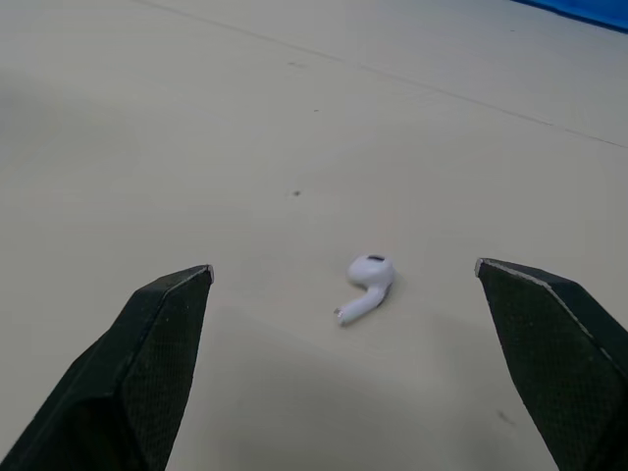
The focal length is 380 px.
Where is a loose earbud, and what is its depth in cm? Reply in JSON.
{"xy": [366, 286], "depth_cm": 14.4}
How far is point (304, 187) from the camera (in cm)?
18.4
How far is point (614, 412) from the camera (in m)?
0.060
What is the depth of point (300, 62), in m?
0.266
